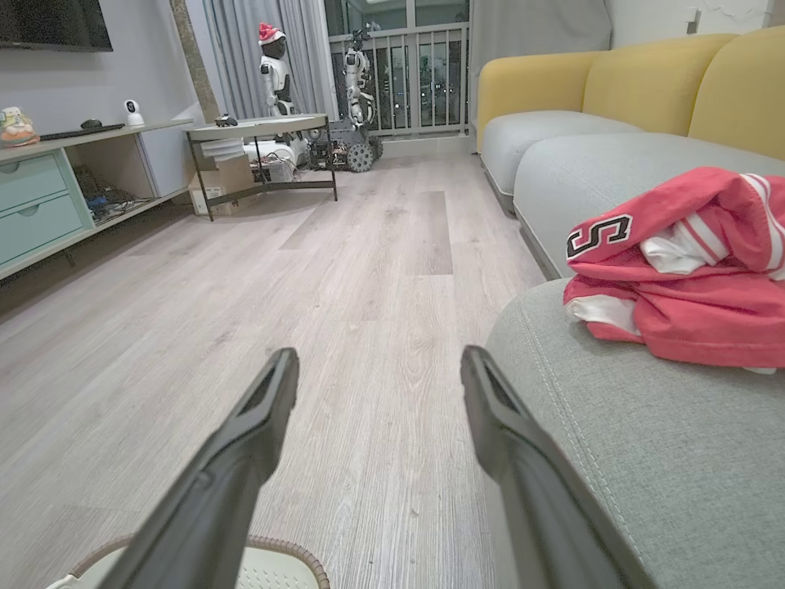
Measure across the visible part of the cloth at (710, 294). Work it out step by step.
Actual size ≈ 14.8 cm
Edge pixels: (708, 364), (714, 167)
Size in pixels = √((714 - 708)² + (364 - 167)²) = 197 px
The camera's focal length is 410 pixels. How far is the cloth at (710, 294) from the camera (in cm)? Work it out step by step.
Depth = focal length × actual size / size in pixels = 410 × 14.8 / 197 = 30.8 cm
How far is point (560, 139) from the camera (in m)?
1.466
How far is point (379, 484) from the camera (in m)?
0.698
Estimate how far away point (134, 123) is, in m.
2.315
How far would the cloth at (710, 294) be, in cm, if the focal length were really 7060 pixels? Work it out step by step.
Depth = focal length × actual size / size in pixels = 7060 × 14.8 / 197 = 530.4 cm
